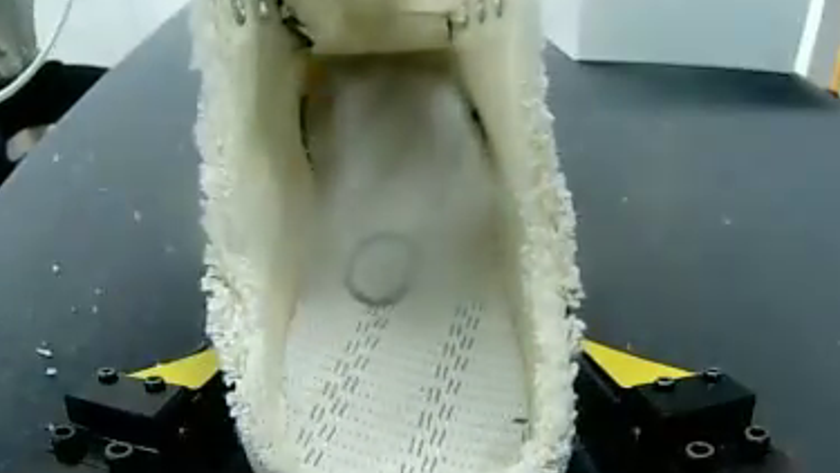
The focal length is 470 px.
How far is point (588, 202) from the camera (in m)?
0.193
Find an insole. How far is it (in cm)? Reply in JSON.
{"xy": [404, 377], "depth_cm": 8.9}
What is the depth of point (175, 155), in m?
0.219
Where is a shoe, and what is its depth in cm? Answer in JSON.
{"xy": [395, 283], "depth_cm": 10.7}
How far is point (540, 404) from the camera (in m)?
0.074
